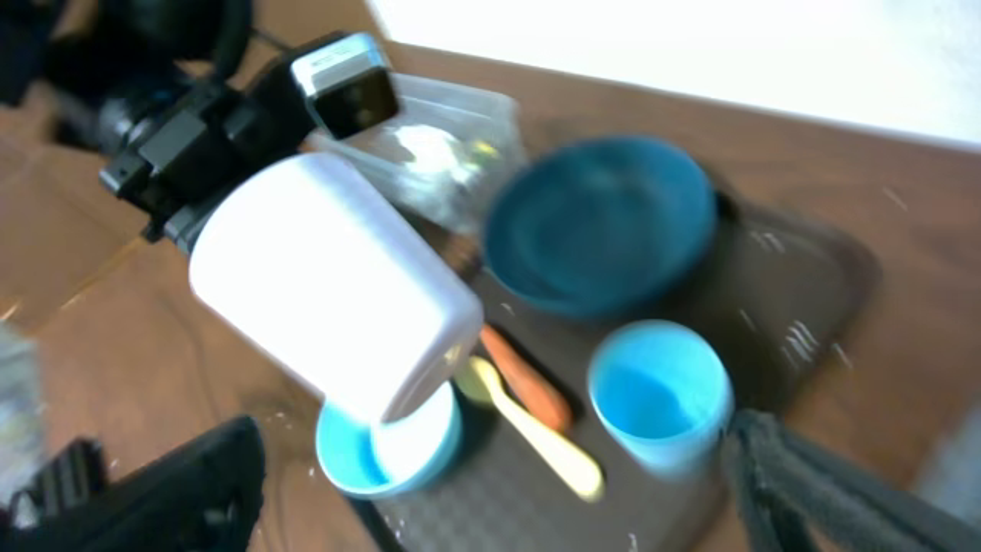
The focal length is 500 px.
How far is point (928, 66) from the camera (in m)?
0.379
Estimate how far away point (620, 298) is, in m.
0.376
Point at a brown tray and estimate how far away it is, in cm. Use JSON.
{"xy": [771, 296], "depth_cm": 38.0}
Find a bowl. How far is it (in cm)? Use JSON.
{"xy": [601, 220], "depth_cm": 48.2}
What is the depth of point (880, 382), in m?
0.321
